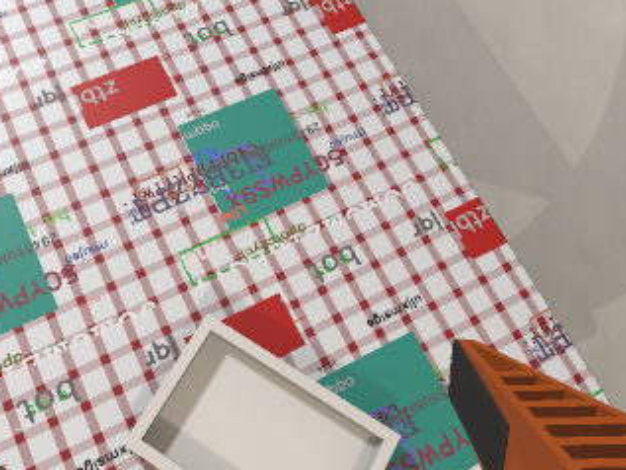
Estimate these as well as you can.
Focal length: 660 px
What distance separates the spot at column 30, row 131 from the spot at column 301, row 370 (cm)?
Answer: Somewhere around 20.1 centimetres.
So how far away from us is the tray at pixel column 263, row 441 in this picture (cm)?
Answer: It's 32.9 centimetres away.
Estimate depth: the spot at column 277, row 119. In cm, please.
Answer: Estimated at 38.8 centimetres.
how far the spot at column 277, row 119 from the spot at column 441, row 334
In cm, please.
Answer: Around 15.2 centimetres.
